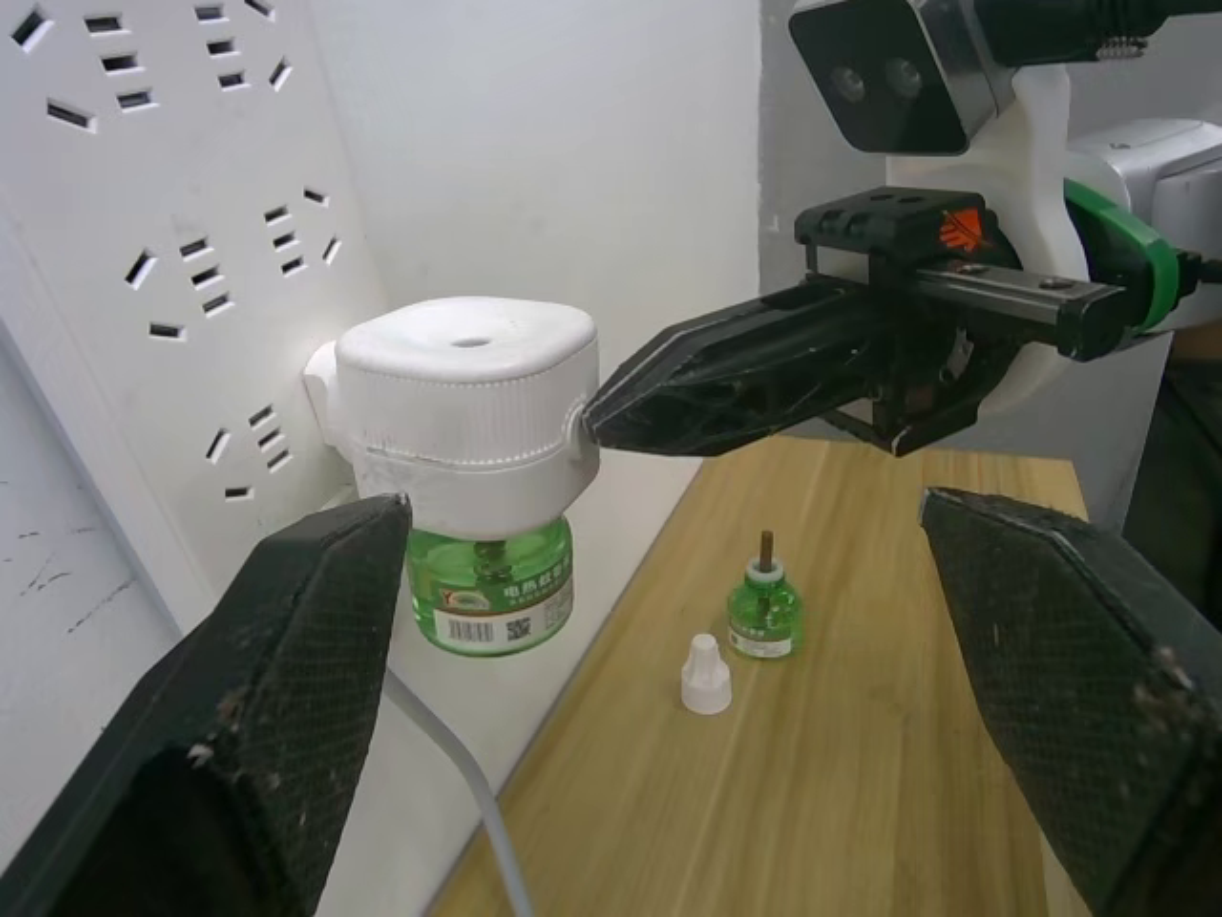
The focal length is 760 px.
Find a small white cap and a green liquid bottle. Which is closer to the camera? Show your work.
Small white cap: pixel (707, 677), depth ≈ 38.6 cm
Green liquid bottle: pixel (485, 597), depth ≈ 17.9 cm
Compare the depths: 17.9 < 38.6
Closer to the camera: green liquid bottle
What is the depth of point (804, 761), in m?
0.359
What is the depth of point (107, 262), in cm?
15.3
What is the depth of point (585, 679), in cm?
42.3
